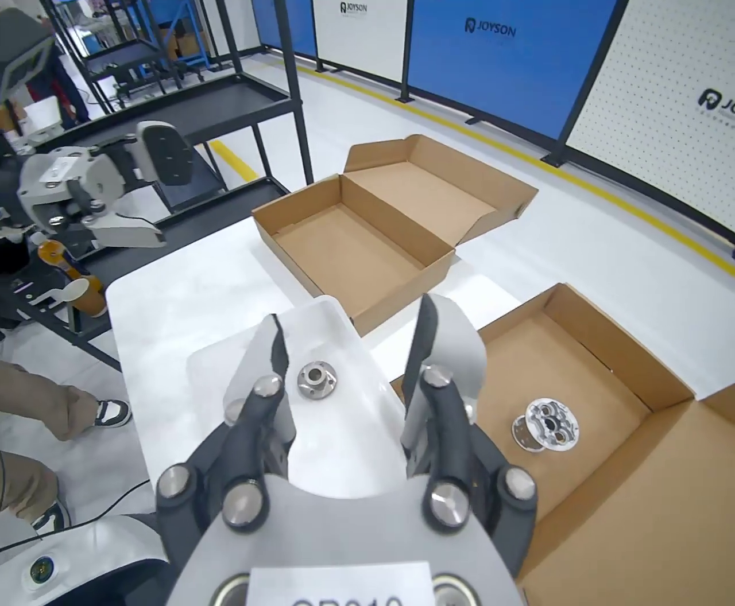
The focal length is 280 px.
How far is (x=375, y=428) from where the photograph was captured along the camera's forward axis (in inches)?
13.95

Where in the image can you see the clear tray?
(344, 442)

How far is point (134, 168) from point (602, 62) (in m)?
2.007

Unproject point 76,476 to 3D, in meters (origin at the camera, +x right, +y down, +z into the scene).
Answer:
(-0.874, 0.534, 0.797)

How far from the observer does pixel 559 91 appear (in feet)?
4.638

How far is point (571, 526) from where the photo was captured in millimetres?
245

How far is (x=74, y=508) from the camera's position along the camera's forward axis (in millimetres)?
746

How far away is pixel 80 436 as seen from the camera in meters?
0.863

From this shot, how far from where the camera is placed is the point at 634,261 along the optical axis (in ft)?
3.920

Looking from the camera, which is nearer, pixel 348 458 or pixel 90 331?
pixel 348 458

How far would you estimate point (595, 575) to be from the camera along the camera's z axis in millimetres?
209

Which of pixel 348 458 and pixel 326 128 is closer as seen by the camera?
pixel 348 458

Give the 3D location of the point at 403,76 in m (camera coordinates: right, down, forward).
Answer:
(0.358, -1.812, 2.108)

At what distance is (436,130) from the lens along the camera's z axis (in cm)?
194.6

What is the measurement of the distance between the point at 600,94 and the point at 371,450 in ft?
6.485

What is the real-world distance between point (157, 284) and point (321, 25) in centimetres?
327.9

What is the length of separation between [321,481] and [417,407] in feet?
1.004

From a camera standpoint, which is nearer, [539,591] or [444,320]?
[444,320]
